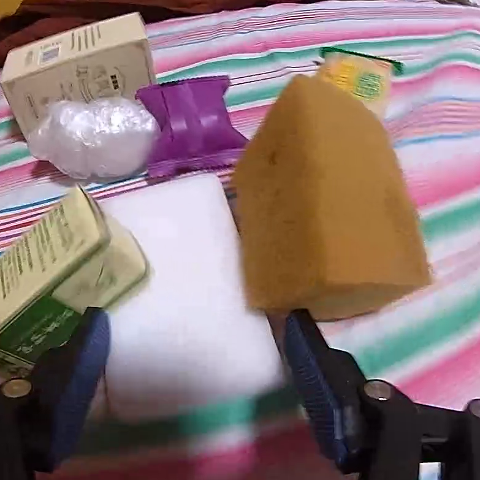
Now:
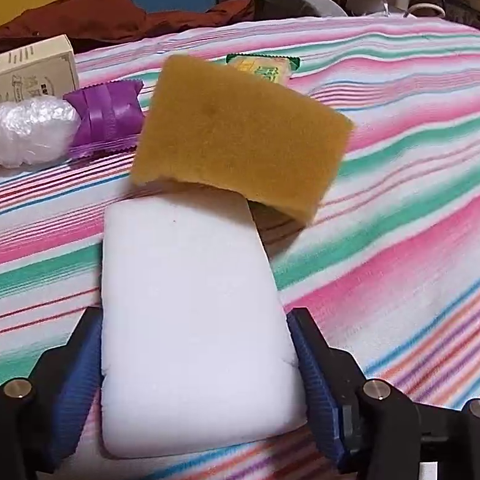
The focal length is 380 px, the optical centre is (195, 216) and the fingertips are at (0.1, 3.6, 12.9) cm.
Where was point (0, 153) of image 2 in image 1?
[65, 163]
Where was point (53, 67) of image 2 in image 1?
[124, 55]
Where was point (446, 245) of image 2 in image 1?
out of view
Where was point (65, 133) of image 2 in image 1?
[142, 145]
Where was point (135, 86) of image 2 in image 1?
[221, 86]
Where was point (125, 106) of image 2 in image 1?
[213, 116]
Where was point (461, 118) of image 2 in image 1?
out of view
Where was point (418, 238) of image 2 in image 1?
out of view
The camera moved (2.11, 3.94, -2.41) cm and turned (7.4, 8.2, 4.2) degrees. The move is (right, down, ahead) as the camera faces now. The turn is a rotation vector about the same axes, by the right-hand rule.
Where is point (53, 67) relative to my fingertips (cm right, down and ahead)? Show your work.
Match in image 1: (124, 55)
Lens distortion: too large to triangulate
Depth ≈ 23.7 cm
Right of the camera ≈ -9.9 cm
Down from the camera ≈ -10.4 cm
Offset = (right, down, depth) − fingertips = (-9.9, -10.4, 23.7) − (0.1, 3.6, 12.9) = (-10.0, -14.0, 10.8) cm
Between the fingers? no
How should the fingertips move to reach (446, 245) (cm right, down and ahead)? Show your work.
Match in image 1: out of view, so can't triangulate
Depth ≈ 14.3 cm
Right of the camera ≈ 11.3 cm
Down from the camera ≈ 1.3 cm
Offset = (right, down, depth) − fingertips = (11.3, 1.3, 14.3) − (0.1, 3.6, 12.9) = (11.2, -2.3, 1.4) cm
Between the fingers? no
